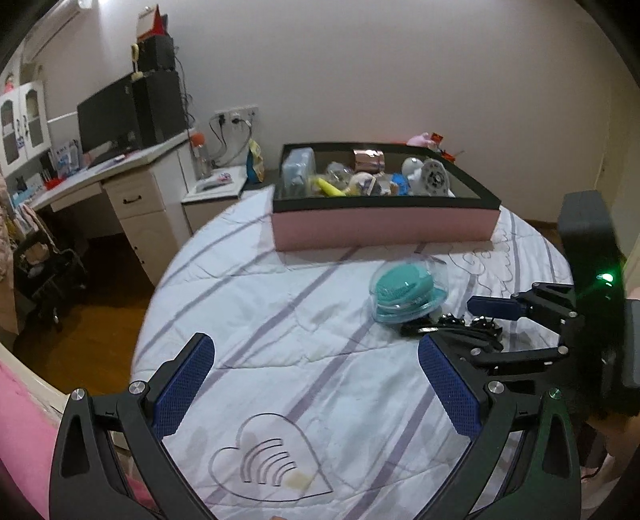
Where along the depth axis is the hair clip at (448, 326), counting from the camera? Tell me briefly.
Close to 16.7 centimetres.
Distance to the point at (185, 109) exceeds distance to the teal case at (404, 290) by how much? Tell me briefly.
The point at (185, 109) sits 86.5 centimetres further back.
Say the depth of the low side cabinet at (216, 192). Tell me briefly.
Somewhere near 104.4 centimetres.
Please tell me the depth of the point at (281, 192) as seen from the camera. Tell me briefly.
The depth is 28.1 centimetres.
